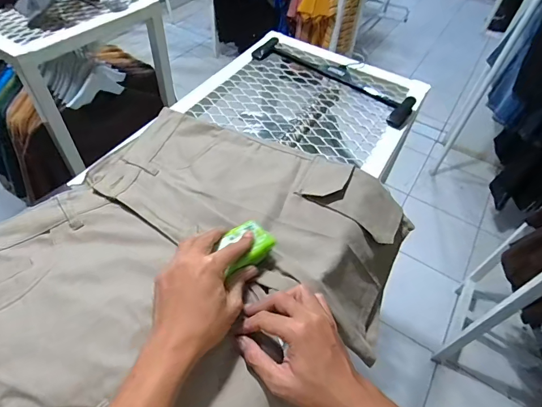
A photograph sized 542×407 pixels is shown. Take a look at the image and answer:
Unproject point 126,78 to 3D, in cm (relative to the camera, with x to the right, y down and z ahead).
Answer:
(-41.6, -35.8, 101.6)

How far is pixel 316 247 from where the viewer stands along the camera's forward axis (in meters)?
0.48

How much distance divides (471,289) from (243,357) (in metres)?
1.53

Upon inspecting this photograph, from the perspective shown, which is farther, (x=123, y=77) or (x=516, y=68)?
(x=516, y=68)

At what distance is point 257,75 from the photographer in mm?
739

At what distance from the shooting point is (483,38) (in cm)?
220.0

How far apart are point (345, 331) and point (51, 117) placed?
0.82 m

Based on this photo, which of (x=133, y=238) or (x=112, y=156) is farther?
(x=112, y=156)

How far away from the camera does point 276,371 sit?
361 mm

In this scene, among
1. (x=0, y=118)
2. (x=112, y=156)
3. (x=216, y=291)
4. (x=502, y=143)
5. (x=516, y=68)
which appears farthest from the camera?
(x=502, y=143)

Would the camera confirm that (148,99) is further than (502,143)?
No

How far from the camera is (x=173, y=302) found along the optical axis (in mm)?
351

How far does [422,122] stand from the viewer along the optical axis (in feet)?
7.83

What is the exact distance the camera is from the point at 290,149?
23.71 inches

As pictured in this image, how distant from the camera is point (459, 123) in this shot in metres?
2.01

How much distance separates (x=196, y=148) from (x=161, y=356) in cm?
34.6

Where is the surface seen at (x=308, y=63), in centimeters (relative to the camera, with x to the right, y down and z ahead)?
(8.1, -30.4, 77.3)

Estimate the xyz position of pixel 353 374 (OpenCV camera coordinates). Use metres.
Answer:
(0.083, 0.172, 0.363)

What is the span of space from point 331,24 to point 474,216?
1.33 m

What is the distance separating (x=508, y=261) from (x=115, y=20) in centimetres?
143.9

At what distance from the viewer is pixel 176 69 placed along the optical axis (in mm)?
2517

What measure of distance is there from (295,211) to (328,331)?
18.9 centimetres

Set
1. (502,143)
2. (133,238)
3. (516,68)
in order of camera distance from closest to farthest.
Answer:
(133,238) < (516,68) < (502,143)
